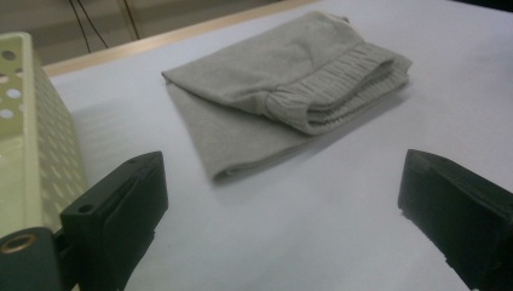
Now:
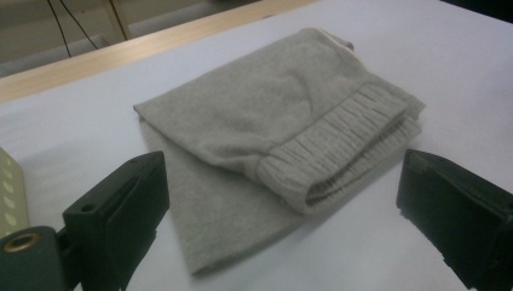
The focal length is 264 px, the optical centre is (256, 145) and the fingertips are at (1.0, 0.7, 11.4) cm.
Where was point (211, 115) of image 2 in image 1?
[227, 75]
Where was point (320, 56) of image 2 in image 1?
[319, 30]
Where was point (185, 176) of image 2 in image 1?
[206, 115]
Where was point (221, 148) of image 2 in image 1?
[236, 92]
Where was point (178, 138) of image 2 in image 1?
[200, 90]
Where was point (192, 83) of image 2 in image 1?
[212, 55]
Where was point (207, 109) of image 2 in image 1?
[224, 71]
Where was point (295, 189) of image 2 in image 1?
[298, 107]
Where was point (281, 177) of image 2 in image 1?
[286, 101]
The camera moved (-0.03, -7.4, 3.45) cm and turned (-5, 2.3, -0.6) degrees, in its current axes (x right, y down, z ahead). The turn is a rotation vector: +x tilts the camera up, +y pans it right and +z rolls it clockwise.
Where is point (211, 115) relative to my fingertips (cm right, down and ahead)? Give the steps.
In image 1: (227, 75)
Lens distortion: small
Corrected for the turn = (227, 75) rotated by (5, -2.3, 0.6) degrees = (216, 49)
Shift in y = 49 - 115 = -66 px
Pixels from centre = 49 - 145 = -96 px
Depth = (focal length * move down - pixels from centre * move ahead) / shift = (264 * (-7.4) - (-96) * 3.45) / (-66) = (-1953.6 - (-331.2)) / (-66) = -1622.4 / (-66) = 24.6 cm
Right of the camera = (x - centre x) * depth / focal length = (211 - 256) * 24.6 / 264 = -4.2 cm
Down from the camera = (y - centre y) * depth / focal length = (115 - 145) * 24.6 / 264 = -2.8 cm
Offset = (right, down, depth) - fingertips = (-4.2, -2.8, 24.6) - (1.0, 0.7, 11.4) = (-5.2, -3.5, 13.2) cm
Between the fingers? no
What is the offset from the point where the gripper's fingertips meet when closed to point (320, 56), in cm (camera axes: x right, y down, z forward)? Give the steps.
In image 1: (319, 30)
Lens distortion: small
Corrected for the turn = (319, 30) rotated by (5, -2.3, 0.6) degrees = (312, 3)
Shift in y = 3 - 56 = -53 px
Pixels from centre = 3 - 145 = -142 px
Depth = (focal length * move down - pixels from centre * move ahead) / shift = (264 * (-7.4) - (-142) * 3.45) / (-53) = (-1953.6 - (-489.9)) / (-53) = -1463.7 / (-53) = 27.6 cm
Right of the camera = (x - centre x) * depth / focal length = (320 - 256) * 27.6 / 264 = 6.7 cm
Down from the camera = (y - centre y) * depth / focal length = (56 - 145) * 27.6 / 264 = -9.3 cm
Offset = (right, down, depth) - fingertips = (6.7, -9.3, 27.6) - (1.0, 0.7, 11.4) = (5.7, -10.0, 16.2) cm
Between the fingers? no
